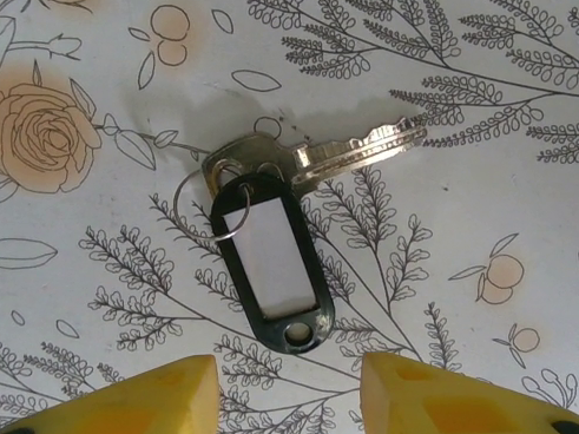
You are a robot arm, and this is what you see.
The estimated distance from the silver key at [359, 152] to the spot at [573, 290] is 0.066 m.
The camera is separated from the black tag at [268, 261] by 0.114 m.
The camera is separated from the silver key at [359, 152] by 0.108 m.
The depth at the spot at [50, 125] is 0.108 m.
The camera is separated from the spot at [107, 28] by 0.102 m.
The distance between the lens and the spot at [58, 431] is 0.065 m.
The spot at [442, 41] has a depth from the camera of 0.103 m.
